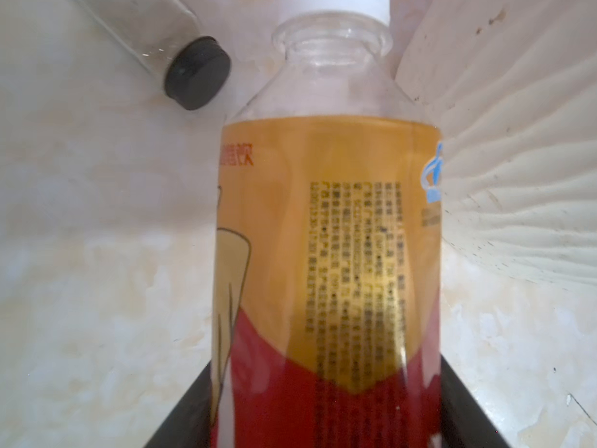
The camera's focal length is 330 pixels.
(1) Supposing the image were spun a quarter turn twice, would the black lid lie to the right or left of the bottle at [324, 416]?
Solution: Right
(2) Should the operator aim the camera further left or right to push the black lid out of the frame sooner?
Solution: Right
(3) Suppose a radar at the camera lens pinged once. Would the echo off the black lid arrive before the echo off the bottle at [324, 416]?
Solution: No
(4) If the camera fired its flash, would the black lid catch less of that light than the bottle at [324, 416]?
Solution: Yes
